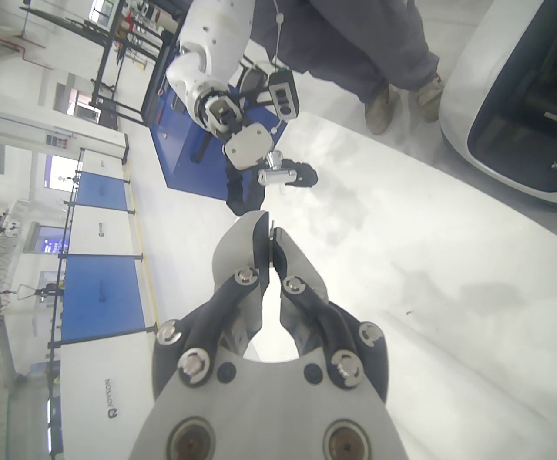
| the spot at pixel column 145, row 28 to the key located at column 272, row 245 straight line (m) | 5.09 |
| the spot at pixel column 202, row 172 z-depth (m) | 0.78 |
| depth gap the spot at pixel column 162, row 255 vs the spot at pixel column 332, row 187 (m) | 2.68 |
